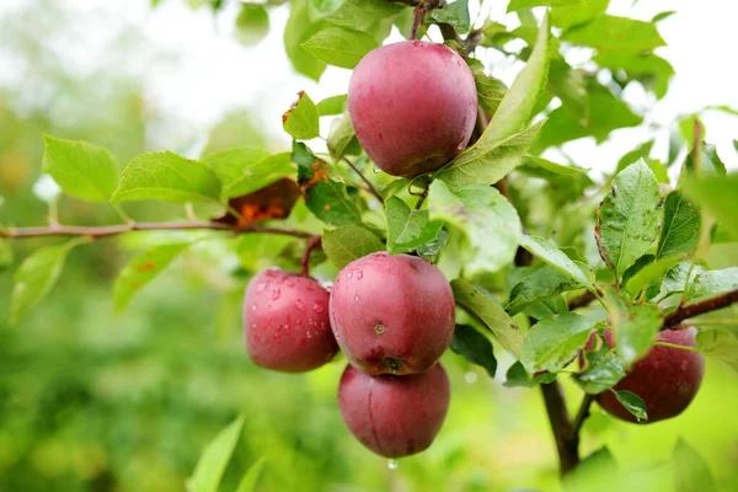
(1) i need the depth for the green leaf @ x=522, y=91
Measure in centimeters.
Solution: 46 cm
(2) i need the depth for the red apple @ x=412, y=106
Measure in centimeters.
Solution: 49 cm
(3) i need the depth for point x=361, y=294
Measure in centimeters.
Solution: 51 cm
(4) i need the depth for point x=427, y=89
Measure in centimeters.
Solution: 49 cm
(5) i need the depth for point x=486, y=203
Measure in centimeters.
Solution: 44 cm
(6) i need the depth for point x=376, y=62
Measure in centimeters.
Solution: 50 cm
